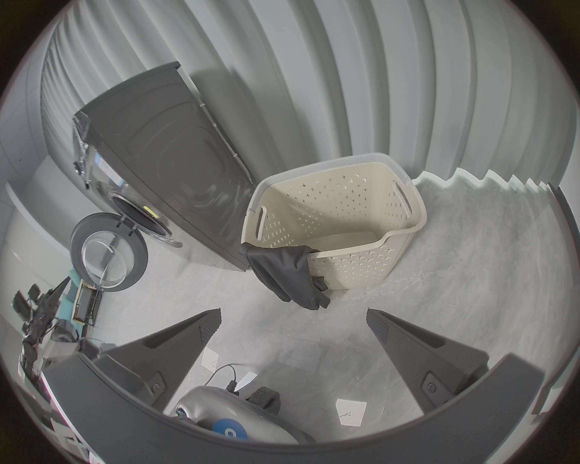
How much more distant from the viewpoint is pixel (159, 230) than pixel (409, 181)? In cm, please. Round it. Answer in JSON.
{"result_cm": 36}
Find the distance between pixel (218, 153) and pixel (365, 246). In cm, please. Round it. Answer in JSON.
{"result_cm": 60}
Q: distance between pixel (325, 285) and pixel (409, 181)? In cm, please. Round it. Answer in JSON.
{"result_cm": 35}
